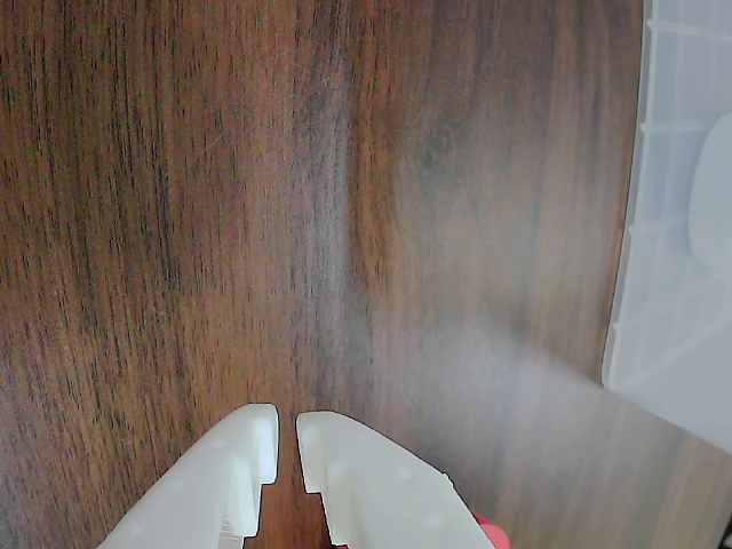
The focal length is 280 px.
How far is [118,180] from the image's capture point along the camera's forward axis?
9.8 cm

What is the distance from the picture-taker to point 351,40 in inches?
4.42

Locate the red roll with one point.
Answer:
(492,533)

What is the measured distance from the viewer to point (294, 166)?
0.116 metres

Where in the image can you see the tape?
(715,195)

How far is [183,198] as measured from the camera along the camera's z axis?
0.347ft

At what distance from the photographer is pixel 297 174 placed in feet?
0.382
